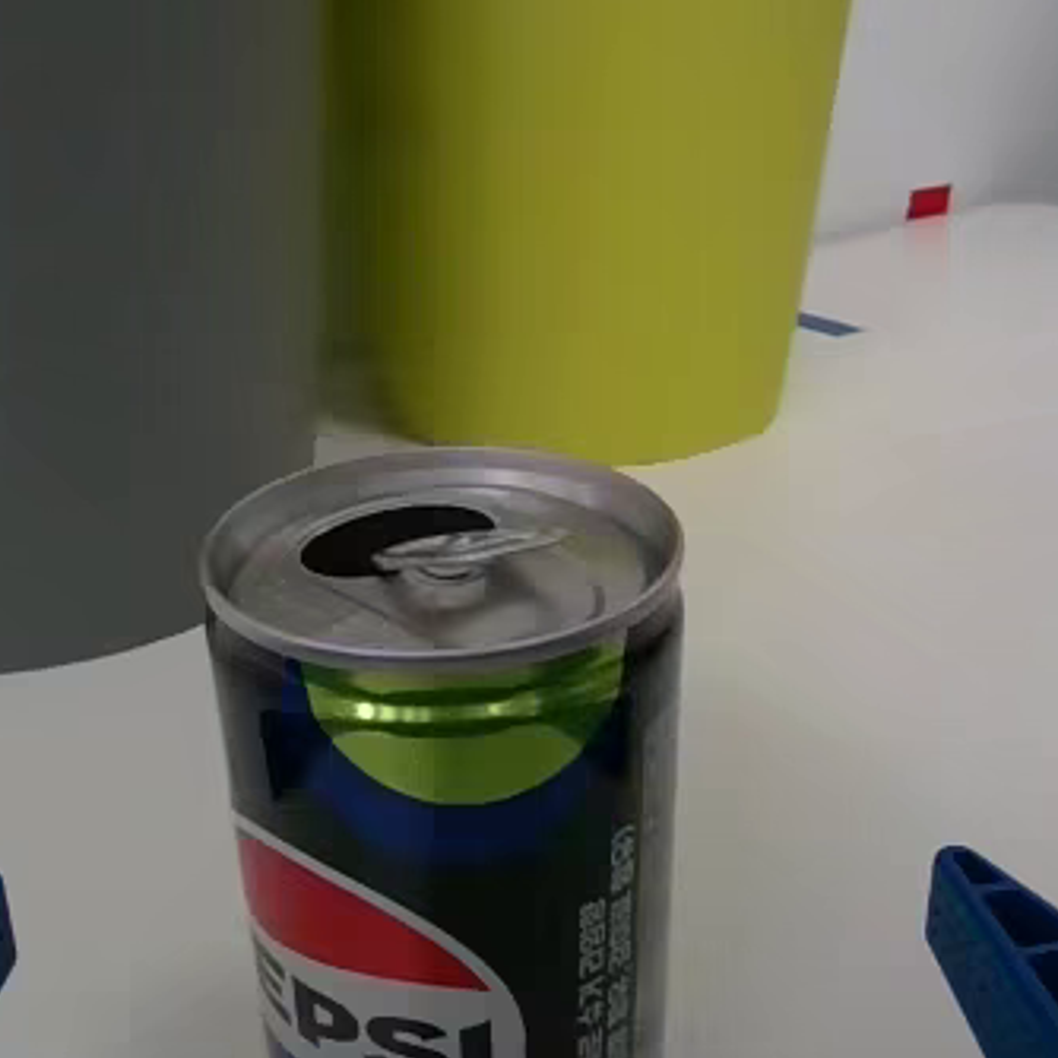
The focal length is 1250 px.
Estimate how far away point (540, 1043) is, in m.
0.136
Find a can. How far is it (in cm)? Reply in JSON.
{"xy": [445, 882], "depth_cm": 12.4}
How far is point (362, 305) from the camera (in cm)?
46.8
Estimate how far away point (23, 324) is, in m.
0.285
